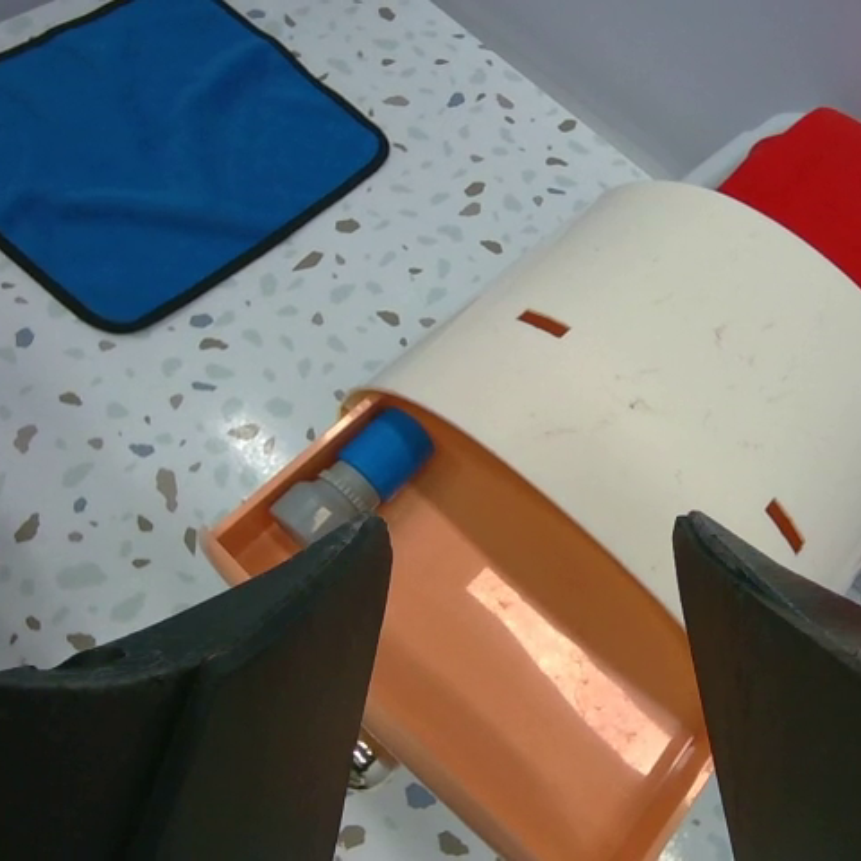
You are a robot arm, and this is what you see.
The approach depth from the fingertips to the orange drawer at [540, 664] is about 0.03 meters.
